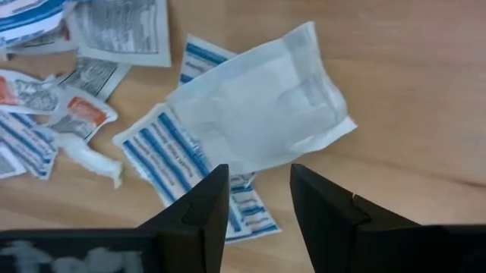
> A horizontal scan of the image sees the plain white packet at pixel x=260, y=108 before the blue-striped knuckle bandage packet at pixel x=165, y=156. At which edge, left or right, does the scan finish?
left
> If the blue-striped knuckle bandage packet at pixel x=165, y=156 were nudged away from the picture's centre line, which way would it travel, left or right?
left
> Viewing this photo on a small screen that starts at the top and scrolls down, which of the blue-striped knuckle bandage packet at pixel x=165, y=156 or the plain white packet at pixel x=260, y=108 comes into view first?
the plain white packet
